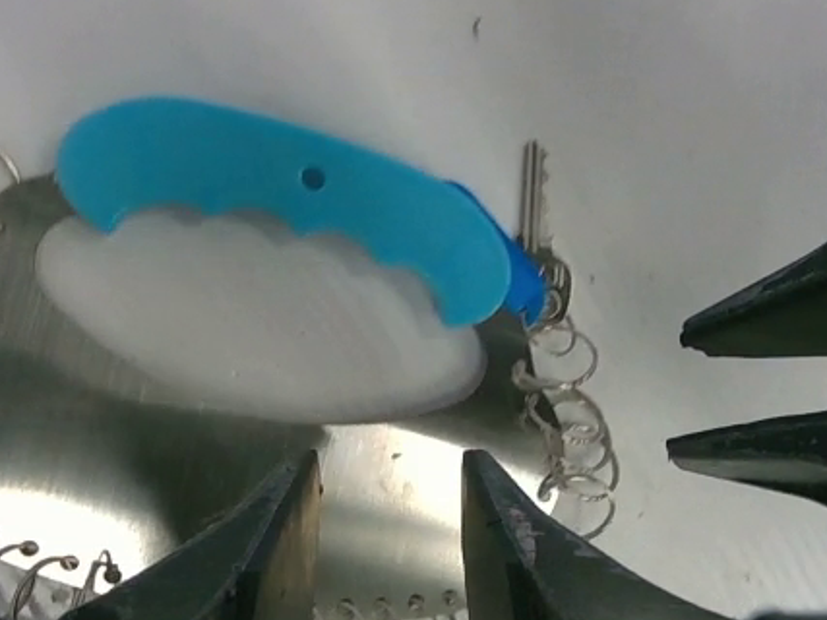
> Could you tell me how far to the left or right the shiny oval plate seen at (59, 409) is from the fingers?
left 0.076 meters
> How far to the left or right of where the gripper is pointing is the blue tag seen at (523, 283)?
right 0.037 meters
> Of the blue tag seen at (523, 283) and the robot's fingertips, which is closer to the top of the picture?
the blue tag seen at (523, 283)
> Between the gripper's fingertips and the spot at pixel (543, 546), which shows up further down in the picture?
the spot at pixel (543, 546)
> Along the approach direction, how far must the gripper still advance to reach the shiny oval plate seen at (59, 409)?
approximately 0.024 meters
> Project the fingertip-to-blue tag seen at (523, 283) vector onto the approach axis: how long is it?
approximately 0.070 meters
